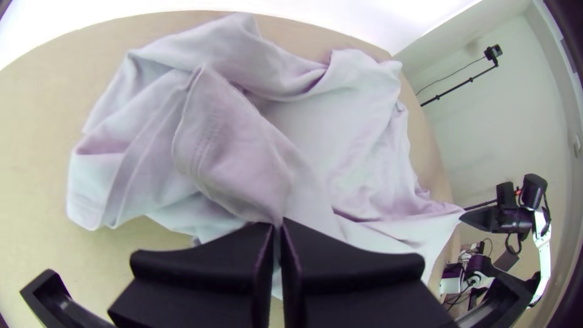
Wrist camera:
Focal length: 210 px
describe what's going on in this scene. a black gripper is reaching down to a rumpled, light-coloured garment on a rounded tan surface, and it seems to be pinching a fold of it. off to the right there's another robot arm in black and white, with some cables near it. a pale wall with a small black device on a thin arm is in the background.
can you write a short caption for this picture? a robot gripper holds onto a crumpled, pale piece of clothing on a tan tabletop.
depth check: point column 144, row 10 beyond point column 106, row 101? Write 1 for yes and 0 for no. 1
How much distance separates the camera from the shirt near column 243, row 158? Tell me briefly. Looks like 0.110 metres.
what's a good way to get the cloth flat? grip its edges and spread it out gently
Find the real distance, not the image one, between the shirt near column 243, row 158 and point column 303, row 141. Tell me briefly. Somewhere around 0.123 metres.
